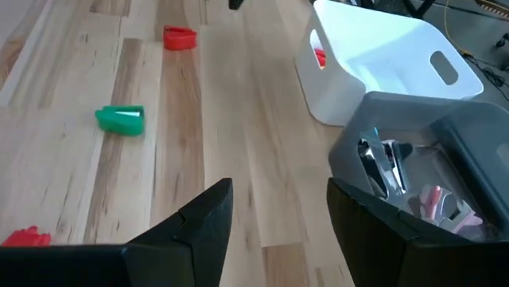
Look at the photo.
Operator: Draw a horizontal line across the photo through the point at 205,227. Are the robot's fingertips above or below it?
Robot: above
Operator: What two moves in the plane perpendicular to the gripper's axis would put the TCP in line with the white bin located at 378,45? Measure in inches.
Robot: right: 6.4 in / up: 2.4 in
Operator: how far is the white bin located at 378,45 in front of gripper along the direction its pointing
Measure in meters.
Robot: 0.306 m
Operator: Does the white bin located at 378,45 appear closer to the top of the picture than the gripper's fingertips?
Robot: yes
